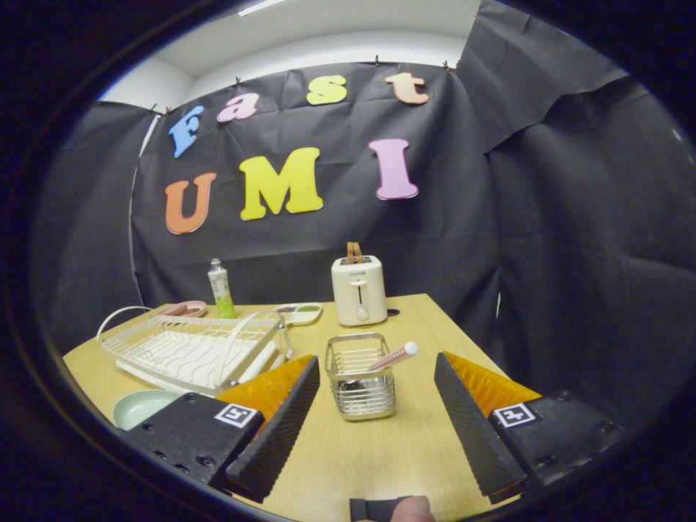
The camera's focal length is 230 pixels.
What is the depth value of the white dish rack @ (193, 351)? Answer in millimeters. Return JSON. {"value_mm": 361}
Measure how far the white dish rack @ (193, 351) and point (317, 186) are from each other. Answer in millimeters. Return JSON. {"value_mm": 682}
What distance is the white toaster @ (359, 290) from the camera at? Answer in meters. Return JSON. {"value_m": 0.522}
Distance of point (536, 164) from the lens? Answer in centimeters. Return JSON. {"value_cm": 47.4}
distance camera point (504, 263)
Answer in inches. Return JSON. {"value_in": 28.7}
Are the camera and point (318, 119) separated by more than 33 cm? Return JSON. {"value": true}
